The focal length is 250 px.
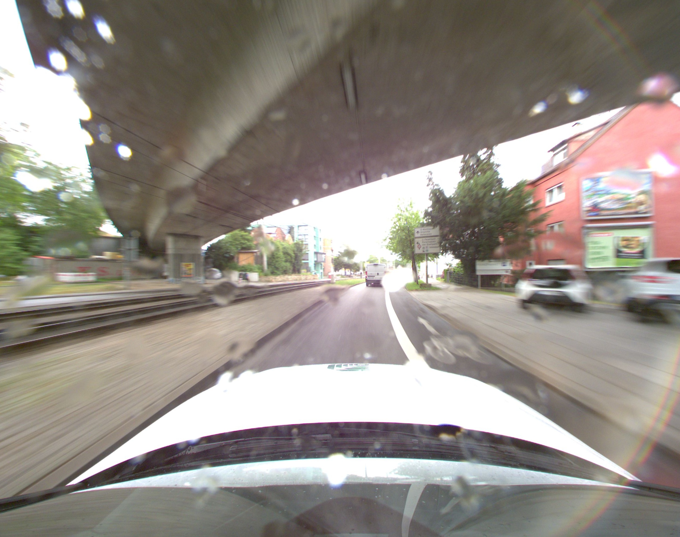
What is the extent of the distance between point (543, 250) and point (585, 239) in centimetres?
437

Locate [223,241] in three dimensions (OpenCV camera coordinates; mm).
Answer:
(-28067, -5839, 58897)

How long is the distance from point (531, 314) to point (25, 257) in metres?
48.2

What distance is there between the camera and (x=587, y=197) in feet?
55.0

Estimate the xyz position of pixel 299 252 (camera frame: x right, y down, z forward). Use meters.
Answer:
(-10.82, -3.52, 60.87)

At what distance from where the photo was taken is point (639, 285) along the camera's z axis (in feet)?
19.7

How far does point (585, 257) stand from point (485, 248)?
649 cm

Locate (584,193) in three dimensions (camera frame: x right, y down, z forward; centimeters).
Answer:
(1580, -479, 1675)

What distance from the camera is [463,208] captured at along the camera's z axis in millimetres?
17507

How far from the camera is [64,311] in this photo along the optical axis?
9.30 meters

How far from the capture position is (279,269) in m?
50.0

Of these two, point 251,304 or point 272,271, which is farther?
point 272,271

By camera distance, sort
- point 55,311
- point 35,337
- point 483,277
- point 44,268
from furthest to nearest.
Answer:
1. point 44,268
2. point 483,277
3. point 55,311
4. point 35,337

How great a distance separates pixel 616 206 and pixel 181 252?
41966 millimetres

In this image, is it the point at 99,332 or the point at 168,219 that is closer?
the point at 99,332

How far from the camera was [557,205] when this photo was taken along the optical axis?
63.0 ft

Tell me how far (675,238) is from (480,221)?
11.1 metres

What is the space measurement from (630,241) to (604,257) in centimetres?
175

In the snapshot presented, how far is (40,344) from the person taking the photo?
535 centimetres

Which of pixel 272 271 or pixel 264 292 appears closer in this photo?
pixel 264 292

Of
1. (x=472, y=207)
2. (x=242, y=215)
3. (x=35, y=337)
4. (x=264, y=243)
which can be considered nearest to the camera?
(x=35, y=337)

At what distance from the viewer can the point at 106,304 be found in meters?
11.9

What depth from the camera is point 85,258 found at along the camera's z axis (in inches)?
1442
